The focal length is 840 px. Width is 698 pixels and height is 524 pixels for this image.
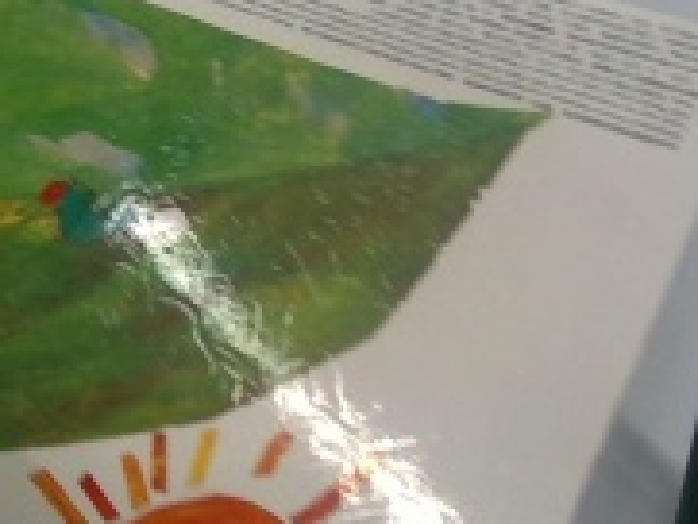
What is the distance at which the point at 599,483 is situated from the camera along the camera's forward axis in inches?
4.17

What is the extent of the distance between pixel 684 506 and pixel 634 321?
29 millimetres

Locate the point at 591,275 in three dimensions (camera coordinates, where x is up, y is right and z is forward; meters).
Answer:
(-0.002, 0.031, 0.119)

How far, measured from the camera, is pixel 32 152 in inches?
4.61

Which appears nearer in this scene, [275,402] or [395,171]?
[275,402]

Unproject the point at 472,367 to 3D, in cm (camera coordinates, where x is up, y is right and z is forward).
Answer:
(-1.2, 1.3, 9.8)

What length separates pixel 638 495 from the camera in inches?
4.16

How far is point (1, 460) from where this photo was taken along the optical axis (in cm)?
8.8

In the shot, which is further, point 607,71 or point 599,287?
point 607,71

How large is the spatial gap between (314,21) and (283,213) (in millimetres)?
53

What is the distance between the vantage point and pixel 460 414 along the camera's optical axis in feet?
0.31

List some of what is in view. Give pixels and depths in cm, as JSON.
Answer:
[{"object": "book cover", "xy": [13, 240], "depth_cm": 10.6}]

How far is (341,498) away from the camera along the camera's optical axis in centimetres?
8.9

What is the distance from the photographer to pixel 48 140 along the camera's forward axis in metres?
0.12

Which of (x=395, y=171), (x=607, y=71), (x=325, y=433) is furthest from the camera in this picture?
(x=607, y=71)

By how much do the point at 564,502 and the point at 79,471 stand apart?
0.06 meters

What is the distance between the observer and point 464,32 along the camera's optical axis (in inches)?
5.84

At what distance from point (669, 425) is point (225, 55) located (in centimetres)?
8.6
